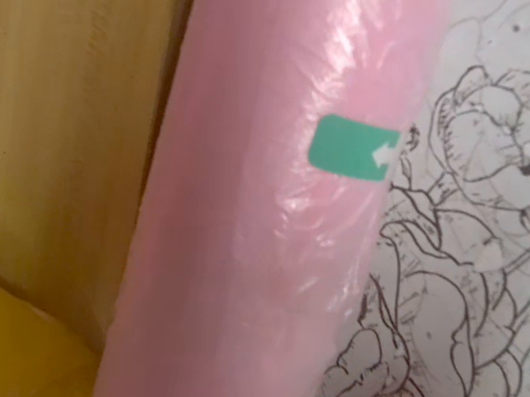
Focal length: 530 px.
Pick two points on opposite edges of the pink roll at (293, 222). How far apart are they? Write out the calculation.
Actual span: about 4.9 cm
Opposite edges: (148, 180), (372, 245)
Span in pixels = sqrt((372 - 148)^2 + (245 - 180)^2) = 233 px
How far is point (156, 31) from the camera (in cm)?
14.3
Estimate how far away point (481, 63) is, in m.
0.12
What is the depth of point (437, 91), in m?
0.13
